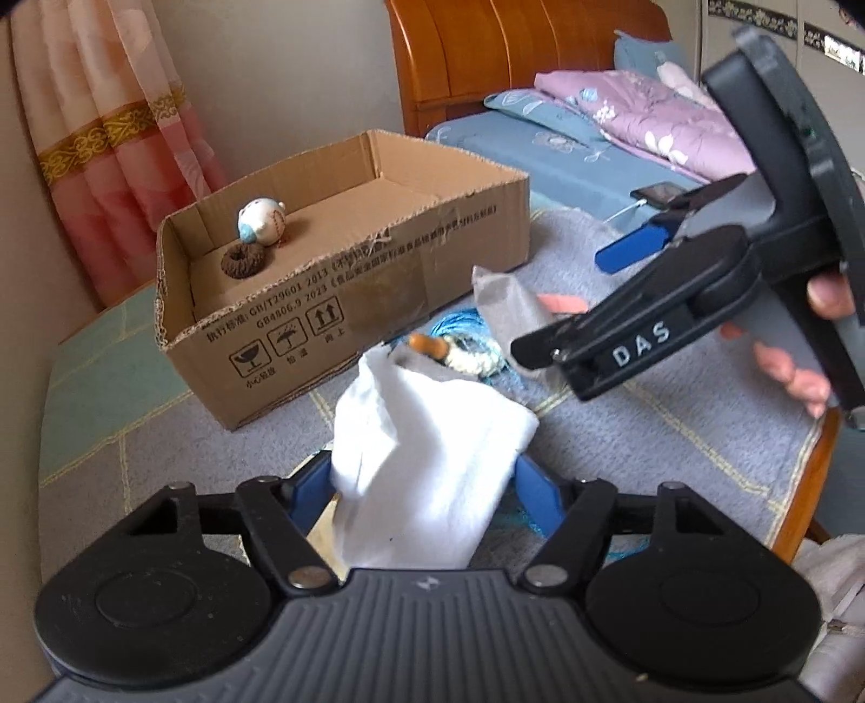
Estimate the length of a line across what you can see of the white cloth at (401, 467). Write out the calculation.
Real span ~ 6.4 cm
Edge pixels: (334, 433), (493, 514)
Span in pixels = sqrt((493 - 334)**2 + (514 - 433)**2) = 178 px
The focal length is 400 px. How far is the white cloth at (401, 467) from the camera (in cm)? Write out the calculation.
Distance from the camera = focal length * real span / span in pixels = 400 * 6.4 / 178 = 14.4 cm
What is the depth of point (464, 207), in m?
0.23
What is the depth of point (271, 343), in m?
0.21
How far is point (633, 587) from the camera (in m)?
0.05
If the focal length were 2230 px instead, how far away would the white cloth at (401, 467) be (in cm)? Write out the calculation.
Distance from the camera = focal length * real span / span in pixels = 2230 * 6.4 / 178 = 80.2 cm
